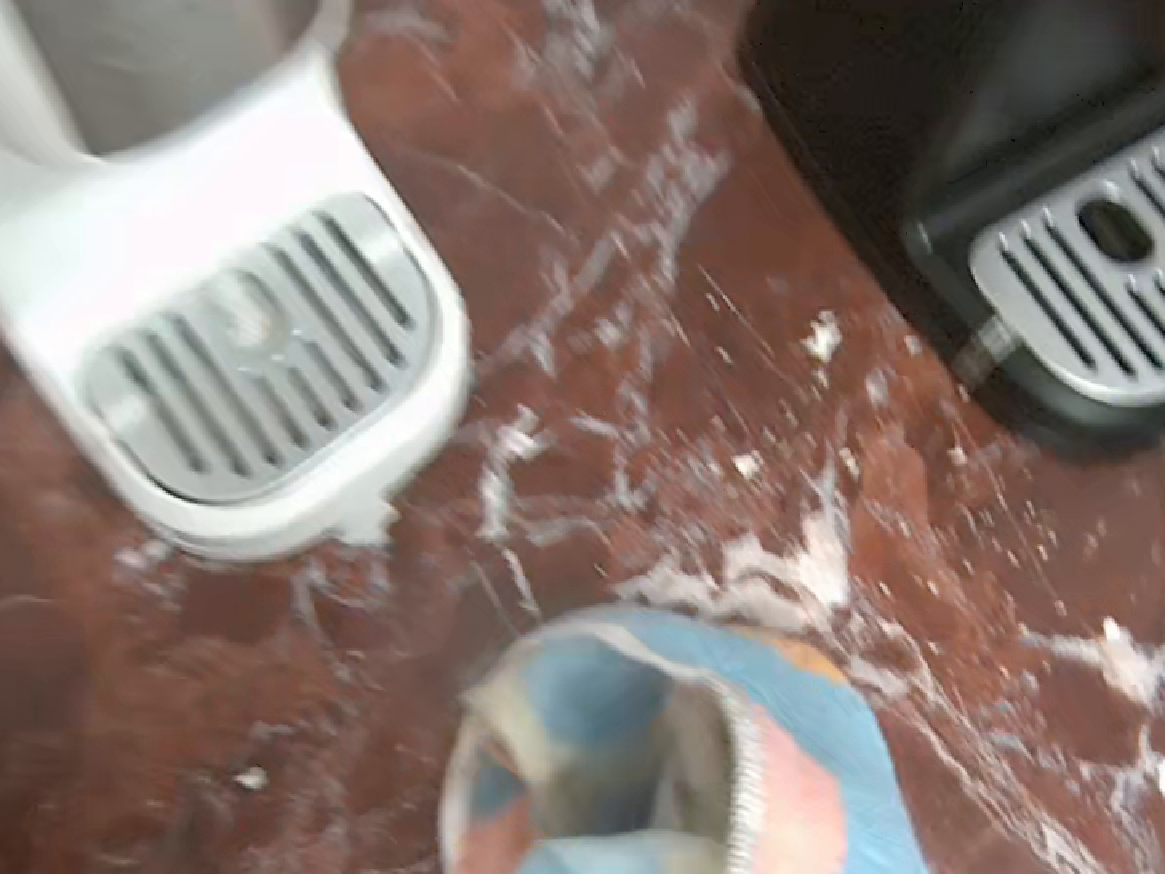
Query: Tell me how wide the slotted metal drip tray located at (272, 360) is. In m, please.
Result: 0.066 meters
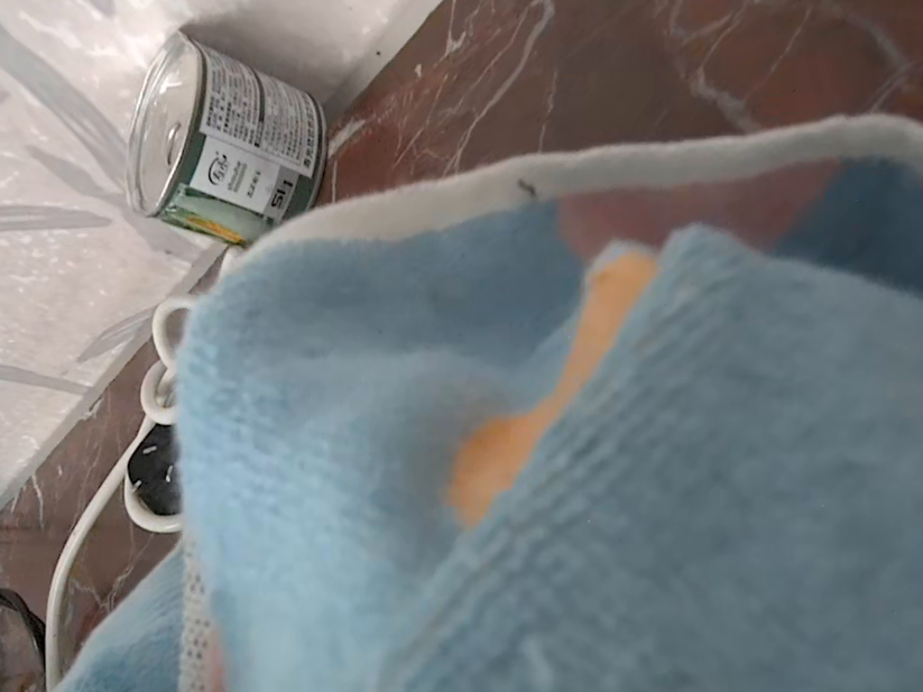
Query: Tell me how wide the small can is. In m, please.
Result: 0.090 meters
